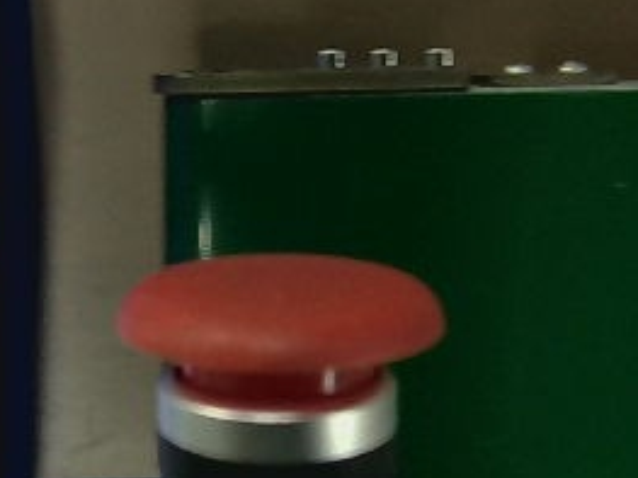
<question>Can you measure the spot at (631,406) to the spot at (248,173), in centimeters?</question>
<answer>Roughly 12.4 centimeters.</answer>
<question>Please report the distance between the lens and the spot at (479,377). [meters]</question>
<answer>It's roughly 0.314 meters from the lens.</answer>
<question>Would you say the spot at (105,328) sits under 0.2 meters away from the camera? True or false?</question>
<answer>False.</answer>
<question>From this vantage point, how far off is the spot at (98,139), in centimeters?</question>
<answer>That's 35.6 centimeters.</answer>
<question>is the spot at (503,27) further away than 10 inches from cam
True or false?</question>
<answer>True.</answer>
